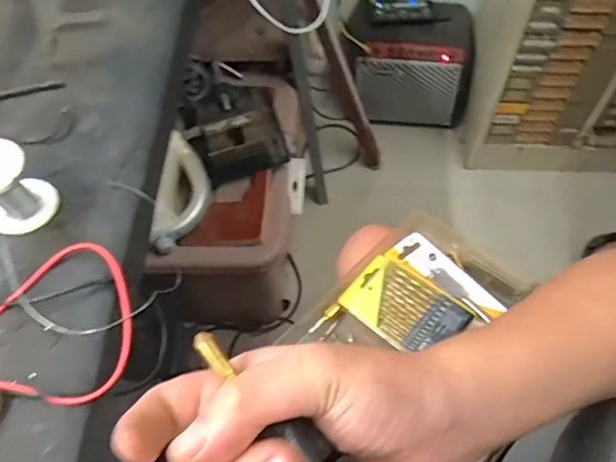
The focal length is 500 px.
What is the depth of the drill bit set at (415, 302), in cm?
52.1
